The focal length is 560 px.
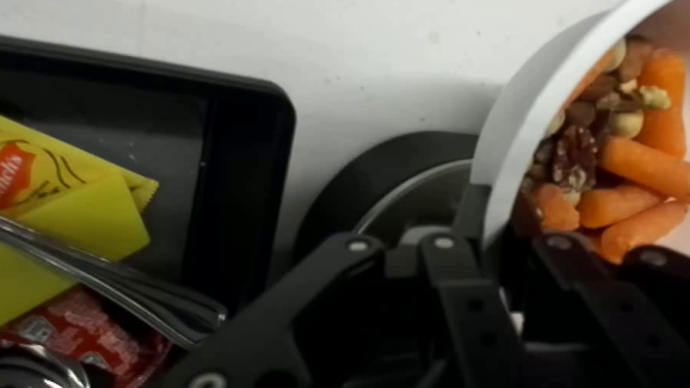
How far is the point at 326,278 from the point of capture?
11.4 cm

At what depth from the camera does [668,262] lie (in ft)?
0.38

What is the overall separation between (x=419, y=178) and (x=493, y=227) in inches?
2.91

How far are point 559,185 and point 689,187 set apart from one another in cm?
4.9

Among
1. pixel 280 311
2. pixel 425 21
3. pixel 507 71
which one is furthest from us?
pixel 507 71

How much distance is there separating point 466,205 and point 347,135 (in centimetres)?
9.8

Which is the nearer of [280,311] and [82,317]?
[280,311]

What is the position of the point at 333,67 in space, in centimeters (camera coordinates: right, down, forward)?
(-0.4, -5.0, 22.2)

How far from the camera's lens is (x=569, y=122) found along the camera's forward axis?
19.0 centimetres

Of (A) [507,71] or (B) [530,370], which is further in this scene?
(A) [507,71]

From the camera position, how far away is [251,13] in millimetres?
201

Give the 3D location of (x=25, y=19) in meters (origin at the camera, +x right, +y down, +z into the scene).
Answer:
(-0.098, -0.054, 0.177)

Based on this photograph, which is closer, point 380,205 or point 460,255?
point 460,255

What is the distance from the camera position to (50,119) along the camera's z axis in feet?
0.62

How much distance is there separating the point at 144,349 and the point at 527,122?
159 millimetres

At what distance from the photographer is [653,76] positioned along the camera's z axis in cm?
18.5

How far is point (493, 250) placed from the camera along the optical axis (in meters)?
0.12

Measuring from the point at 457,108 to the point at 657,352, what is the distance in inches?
7.12

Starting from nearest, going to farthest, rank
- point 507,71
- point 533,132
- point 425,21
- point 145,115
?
point 533,132 → point 145,115 → point 425,21 → point 507,71

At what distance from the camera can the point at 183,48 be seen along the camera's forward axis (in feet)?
0.65

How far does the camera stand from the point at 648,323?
0.301 ft

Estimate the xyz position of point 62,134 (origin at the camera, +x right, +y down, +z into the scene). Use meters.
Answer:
(-0.092, -0.020, 0.191)

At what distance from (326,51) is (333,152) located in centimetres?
4.3
